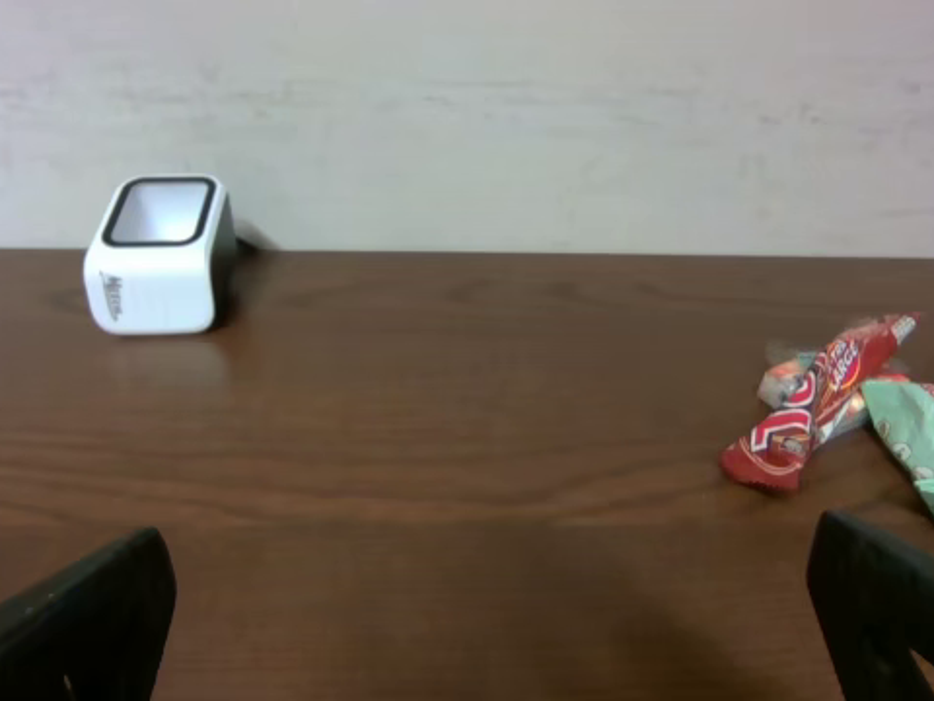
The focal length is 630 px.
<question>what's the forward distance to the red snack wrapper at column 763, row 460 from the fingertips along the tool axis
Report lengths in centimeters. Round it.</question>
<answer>21cm</answer>
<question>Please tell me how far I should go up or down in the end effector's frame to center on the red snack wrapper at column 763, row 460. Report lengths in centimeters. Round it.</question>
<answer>12cm down</answer>
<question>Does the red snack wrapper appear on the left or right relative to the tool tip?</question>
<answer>right</answer>
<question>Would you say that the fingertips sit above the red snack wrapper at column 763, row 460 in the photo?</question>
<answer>no</answer>
